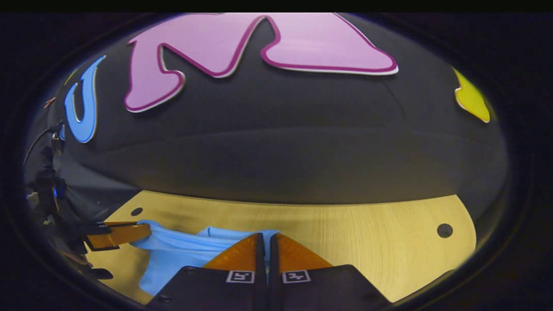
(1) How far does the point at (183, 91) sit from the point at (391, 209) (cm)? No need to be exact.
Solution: 53
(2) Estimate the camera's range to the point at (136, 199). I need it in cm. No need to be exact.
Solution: 52
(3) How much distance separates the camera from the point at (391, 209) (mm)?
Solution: 328
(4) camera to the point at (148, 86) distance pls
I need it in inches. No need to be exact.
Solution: 7
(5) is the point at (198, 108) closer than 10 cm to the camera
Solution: no
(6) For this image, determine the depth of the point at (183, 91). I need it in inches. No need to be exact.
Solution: 8
